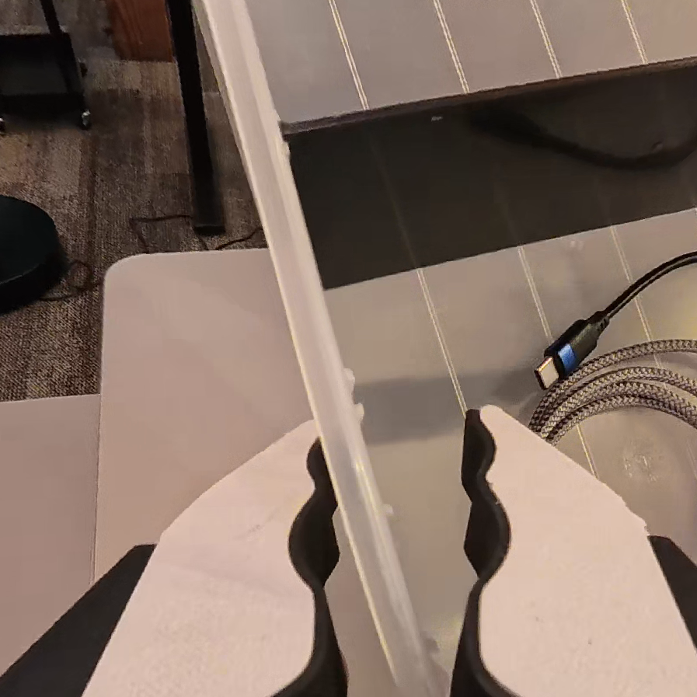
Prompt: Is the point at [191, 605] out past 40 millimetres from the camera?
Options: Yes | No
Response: Yes

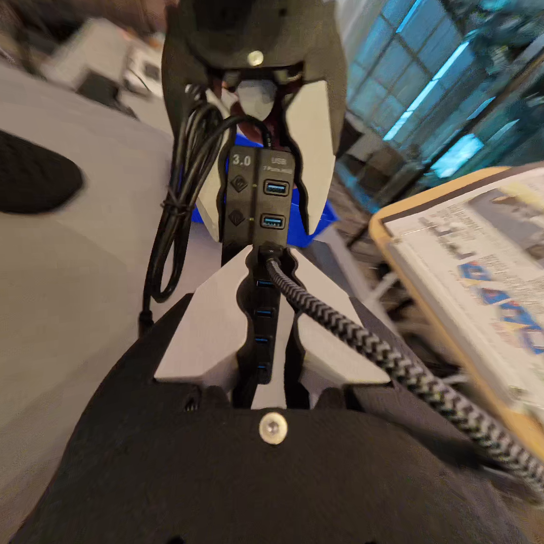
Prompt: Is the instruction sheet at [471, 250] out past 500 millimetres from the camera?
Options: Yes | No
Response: No

